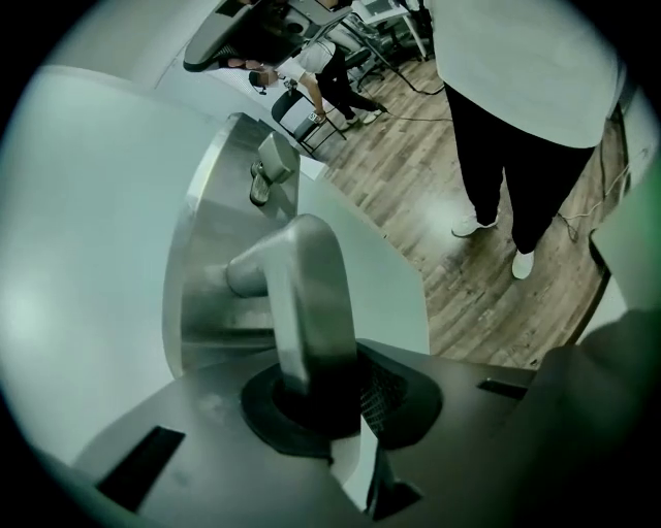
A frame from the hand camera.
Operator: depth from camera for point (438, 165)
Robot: About 84.7cm.
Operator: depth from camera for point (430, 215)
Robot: About 86.0cm.
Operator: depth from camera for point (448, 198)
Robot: About 79.0cm.
